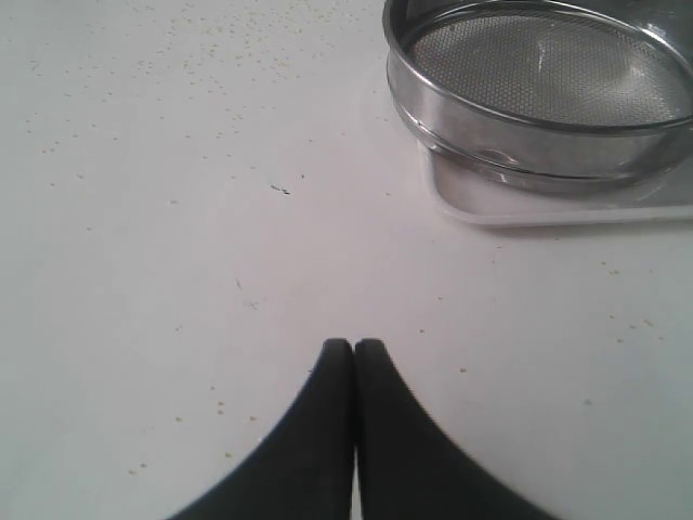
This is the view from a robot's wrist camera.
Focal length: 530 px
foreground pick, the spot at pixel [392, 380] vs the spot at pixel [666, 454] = spot at pixel [392, 380]
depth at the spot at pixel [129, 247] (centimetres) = 29.3
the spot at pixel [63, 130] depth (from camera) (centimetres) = 36.3
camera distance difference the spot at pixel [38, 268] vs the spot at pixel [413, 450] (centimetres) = 21.3
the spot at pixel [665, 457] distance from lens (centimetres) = 20.7
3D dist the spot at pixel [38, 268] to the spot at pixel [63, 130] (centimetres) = 12.0
